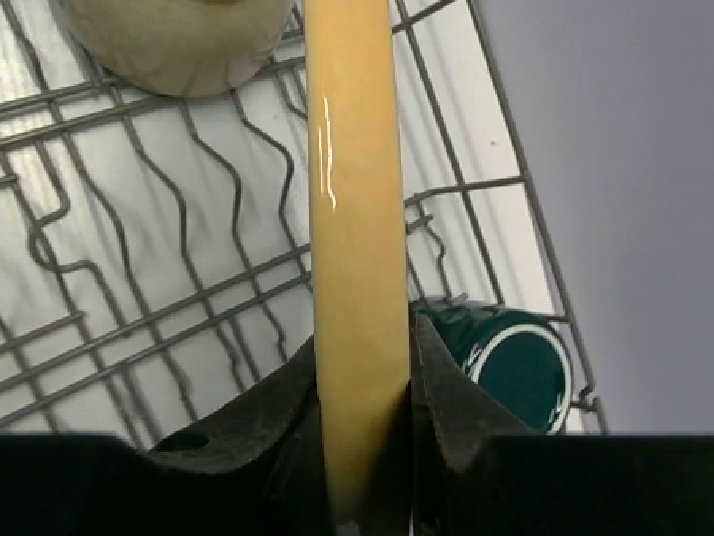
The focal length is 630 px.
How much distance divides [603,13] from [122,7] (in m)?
0.26

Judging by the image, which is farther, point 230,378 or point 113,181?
point 230,378

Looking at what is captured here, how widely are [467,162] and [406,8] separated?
10.8 centimetres

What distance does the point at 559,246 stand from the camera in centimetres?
43.8

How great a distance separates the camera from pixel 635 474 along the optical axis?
3.2cm

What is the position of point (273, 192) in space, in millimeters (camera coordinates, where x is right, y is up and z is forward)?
(-47, 43, 356)

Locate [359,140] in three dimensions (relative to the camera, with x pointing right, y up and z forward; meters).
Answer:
(0.000, 0.019, 0.092)

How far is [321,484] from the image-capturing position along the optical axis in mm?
94

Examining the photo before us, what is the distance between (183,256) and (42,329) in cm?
7.3

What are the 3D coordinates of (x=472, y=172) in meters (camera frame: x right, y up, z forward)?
(0.079, 0.066, 0.422)

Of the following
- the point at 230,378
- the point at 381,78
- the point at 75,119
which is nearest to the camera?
the point at 381,78

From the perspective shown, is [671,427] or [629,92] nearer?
[629,92]

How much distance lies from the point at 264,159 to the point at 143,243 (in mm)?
80

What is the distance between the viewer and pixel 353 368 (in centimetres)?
9.4

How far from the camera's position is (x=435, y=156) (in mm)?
408

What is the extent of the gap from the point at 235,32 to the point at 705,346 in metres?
0.32

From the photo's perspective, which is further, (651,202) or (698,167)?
(651,202)

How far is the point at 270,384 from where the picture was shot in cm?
9.9

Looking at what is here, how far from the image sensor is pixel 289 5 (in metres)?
0.31

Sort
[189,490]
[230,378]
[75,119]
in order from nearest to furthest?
[189,490] < [75,119] < [230,378]

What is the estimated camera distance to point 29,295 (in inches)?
11.89

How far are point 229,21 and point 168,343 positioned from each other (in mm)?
161

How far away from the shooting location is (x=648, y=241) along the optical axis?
1.224 ft
